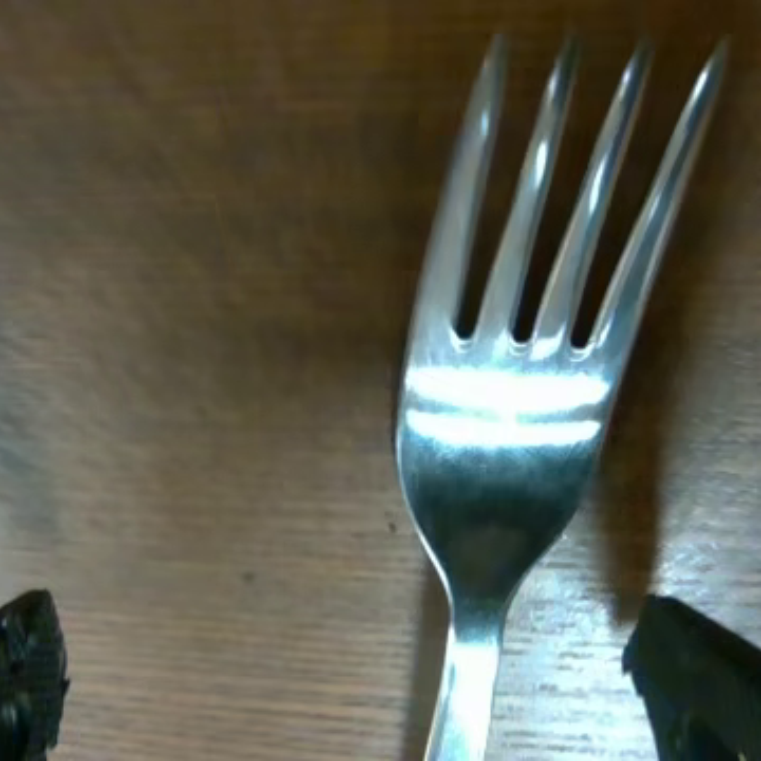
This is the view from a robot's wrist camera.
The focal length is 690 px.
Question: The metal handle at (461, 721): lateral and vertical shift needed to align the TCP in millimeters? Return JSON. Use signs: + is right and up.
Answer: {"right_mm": 18, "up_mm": -21}

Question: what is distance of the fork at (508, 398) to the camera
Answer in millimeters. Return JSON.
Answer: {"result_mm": 83}

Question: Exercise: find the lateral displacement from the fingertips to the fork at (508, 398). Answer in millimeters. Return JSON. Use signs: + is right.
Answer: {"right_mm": 20}

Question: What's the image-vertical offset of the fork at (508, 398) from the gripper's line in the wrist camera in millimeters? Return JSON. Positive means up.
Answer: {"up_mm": 34}

